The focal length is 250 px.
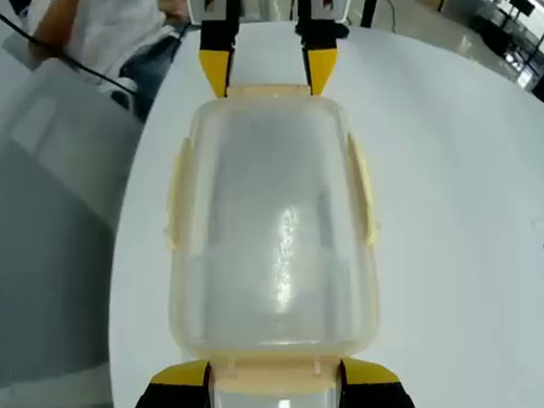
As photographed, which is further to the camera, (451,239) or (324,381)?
(451,239)

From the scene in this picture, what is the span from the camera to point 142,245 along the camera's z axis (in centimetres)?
22.9

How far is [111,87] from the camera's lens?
0.505 m

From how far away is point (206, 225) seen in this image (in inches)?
7.30

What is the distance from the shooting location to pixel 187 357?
0.601ft

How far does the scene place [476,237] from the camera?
0.736ft

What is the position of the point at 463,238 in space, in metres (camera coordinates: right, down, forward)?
(0.218, 0.030, 0.224)

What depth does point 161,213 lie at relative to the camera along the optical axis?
244mm

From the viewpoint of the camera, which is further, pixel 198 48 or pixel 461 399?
pixel 198 48

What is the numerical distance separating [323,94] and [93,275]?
370 millimetres

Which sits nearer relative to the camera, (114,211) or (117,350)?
(117,350)

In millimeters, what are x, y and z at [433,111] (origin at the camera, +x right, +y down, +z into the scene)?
(245, -154, 313)

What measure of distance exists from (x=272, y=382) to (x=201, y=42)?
21.2 cm

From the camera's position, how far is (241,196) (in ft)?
0.638

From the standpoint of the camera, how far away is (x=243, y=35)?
40.7 centimetres

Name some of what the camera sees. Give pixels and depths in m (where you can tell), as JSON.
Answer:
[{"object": "chair", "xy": [19, 270]}, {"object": "container", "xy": [275, 234], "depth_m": 0.180}]

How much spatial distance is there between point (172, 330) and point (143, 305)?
4.1 centimetres

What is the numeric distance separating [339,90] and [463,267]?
0.273 meters
